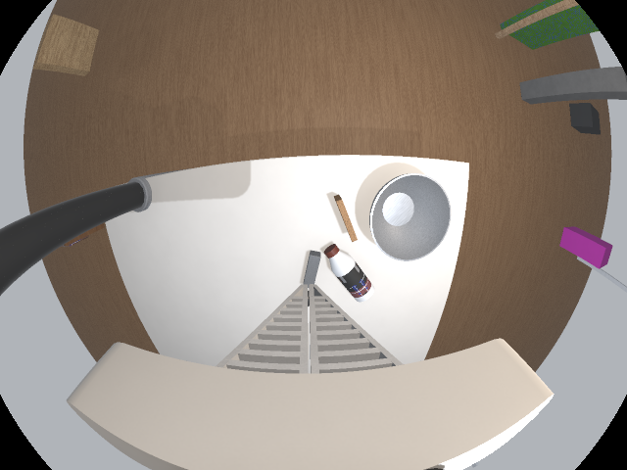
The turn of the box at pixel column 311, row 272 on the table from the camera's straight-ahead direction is 9°.
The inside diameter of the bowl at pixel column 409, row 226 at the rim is 16 centimeters.
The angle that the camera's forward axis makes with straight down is 19°.
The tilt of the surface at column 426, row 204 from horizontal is 53°.
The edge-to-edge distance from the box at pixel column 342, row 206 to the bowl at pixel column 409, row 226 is 3 centimeters.
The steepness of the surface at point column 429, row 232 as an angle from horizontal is 64°.
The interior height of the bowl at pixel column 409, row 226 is 8 centimeters.
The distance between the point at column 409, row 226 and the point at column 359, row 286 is 17 centimeters.
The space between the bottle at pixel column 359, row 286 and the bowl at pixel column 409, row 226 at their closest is 7 centimeters.
